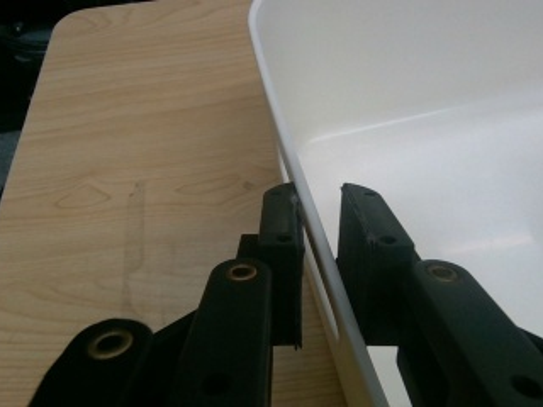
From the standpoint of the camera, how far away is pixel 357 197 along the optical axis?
3.74 inches

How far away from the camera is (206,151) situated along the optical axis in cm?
22.5

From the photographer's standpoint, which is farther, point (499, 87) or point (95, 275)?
point (499, 87)

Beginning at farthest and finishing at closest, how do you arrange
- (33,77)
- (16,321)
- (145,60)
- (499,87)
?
(33,77)
(145,60)
(499,87)
(16,321)

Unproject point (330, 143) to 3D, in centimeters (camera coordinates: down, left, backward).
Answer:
(-3.5, -3.4, -21.4)

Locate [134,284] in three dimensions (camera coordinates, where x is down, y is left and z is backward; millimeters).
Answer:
(40, 67, -185)

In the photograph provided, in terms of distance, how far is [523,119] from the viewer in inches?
8.41

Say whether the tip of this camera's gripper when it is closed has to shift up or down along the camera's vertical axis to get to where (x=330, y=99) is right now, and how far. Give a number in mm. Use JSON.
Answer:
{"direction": "up", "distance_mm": 65}

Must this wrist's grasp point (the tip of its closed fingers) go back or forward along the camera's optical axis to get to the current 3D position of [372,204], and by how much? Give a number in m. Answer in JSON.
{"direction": "back", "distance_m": 0.021}

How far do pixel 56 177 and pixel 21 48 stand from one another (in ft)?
3.969

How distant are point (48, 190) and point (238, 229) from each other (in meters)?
0.117

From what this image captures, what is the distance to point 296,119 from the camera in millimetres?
205

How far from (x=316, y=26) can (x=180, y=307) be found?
146 mm

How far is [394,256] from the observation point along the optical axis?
2.95 inches

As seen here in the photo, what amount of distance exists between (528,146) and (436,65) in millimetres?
70

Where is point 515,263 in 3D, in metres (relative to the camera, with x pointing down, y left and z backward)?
(0.029, -0.118, -0.173)

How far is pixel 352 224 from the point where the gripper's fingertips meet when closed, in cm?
2.4

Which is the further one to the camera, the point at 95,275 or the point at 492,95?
the point at 492,95

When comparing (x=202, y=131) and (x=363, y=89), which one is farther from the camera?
(x=202, y=131)

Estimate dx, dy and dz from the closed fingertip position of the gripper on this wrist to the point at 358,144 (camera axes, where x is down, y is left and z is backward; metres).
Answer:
(-0.042, -0.037, -0.100)

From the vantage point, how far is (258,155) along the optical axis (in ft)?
0.724

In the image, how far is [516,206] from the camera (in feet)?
0.613

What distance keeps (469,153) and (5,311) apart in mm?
256

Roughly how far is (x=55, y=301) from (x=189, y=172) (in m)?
0.095

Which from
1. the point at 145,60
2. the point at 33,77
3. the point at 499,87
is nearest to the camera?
the point at 499,87

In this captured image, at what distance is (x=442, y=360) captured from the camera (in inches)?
2.23

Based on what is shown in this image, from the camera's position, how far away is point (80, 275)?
0.190 metres
